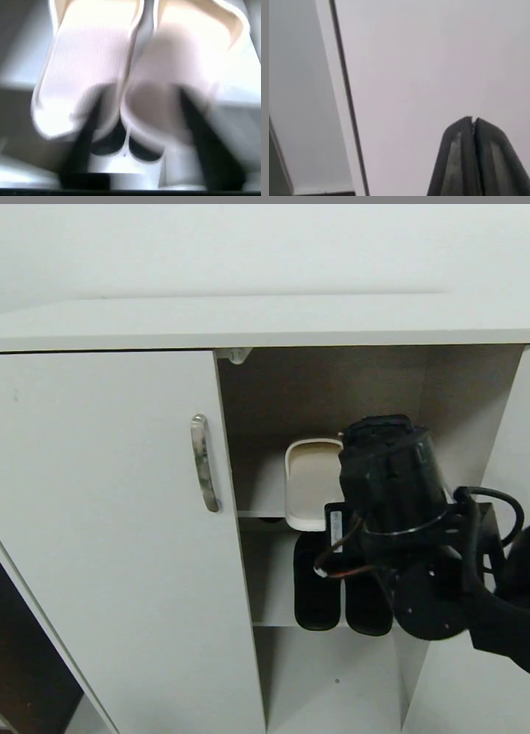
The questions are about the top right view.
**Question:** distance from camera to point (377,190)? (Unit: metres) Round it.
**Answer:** 0.39 m

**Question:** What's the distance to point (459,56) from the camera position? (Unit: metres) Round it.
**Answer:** 0.32 m

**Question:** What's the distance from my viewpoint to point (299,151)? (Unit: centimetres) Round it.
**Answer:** 69 cm

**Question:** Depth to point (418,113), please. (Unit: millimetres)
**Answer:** 344 mm

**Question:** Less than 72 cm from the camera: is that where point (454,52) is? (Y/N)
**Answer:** Y

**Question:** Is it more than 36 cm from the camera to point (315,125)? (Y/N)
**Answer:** Y

